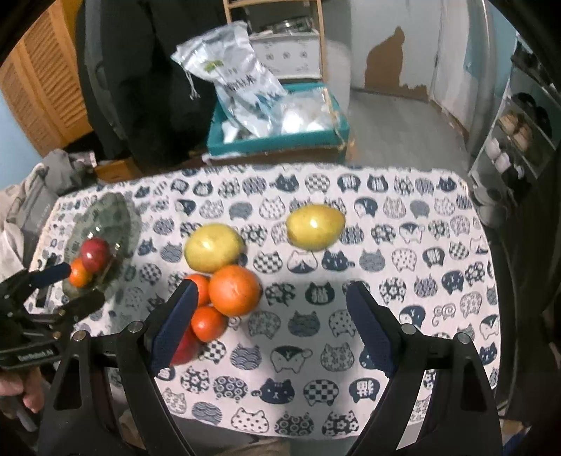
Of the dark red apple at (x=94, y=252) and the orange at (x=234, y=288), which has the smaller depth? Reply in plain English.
It's the orange.
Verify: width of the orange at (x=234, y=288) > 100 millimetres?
no
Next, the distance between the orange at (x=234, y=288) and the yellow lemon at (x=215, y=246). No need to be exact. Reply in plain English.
They're about 58 millimetres apart.
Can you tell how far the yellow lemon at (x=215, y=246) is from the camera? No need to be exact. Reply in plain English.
It's about 258 millimetres away.
